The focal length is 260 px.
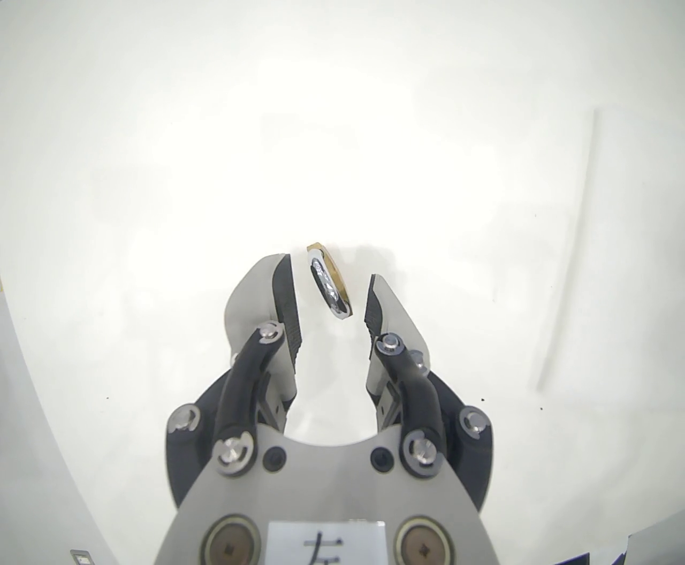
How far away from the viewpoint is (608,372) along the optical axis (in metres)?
0.170

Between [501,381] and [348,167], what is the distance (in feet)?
0.594

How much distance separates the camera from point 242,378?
0.232 feet

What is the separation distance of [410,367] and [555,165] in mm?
180

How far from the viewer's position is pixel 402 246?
170 mm

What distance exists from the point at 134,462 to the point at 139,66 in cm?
30.6

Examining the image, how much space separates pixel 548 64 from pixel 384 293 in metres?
0.197

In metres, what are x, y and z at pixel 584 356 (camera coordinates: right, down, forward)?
(0.178, 0.050, 0.170)

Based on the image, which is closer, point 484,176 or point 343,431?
point 484,176

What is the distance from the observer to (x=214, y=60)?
165 millimetres

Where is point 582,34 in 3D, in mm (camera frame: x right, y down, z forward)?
(173, -174, 150)

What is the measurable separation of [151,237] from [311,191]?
0.119 m

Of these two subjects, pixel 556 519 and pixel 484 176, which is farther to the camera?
pixel 556 519

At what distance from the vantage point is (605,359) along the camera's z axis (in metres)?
0.169

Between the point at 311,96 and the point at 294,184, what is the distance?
0.059 metres

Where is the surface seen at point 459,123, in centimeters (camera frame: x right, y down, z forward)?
(8.2, -10.4, 16.1)

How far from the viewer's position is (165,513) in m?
0.203

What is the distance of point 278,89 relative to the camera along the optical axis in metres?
0.165

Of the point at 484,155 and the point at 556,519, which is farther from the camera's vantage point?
the point at 556,519

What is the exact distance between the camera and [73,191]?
7.01 inches

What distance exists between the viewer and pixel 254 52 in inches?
6.44
